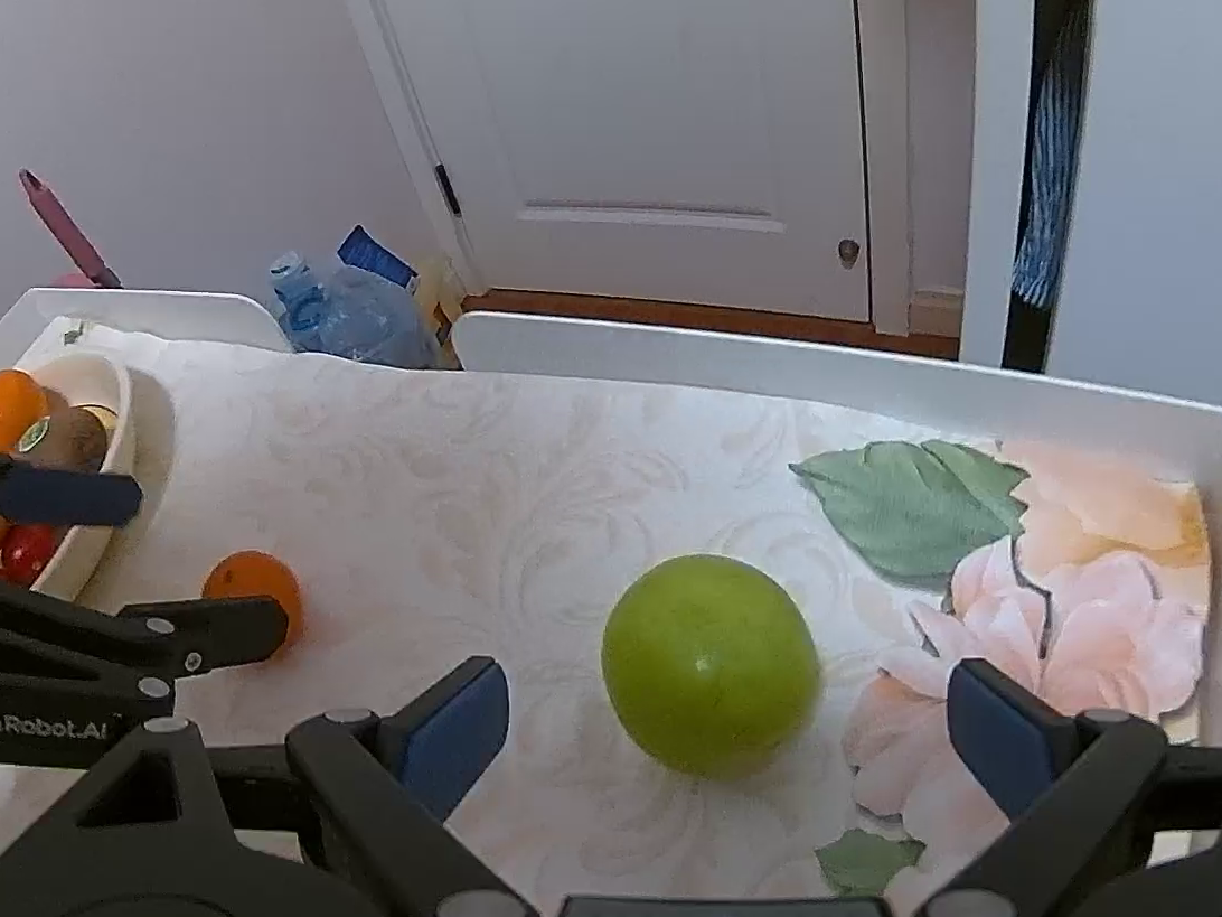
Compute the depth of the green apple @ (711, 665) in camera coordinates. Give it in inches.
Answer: 7.2 inches
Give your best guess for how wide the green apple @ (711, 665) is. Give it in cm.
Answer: 5.3 centimetres
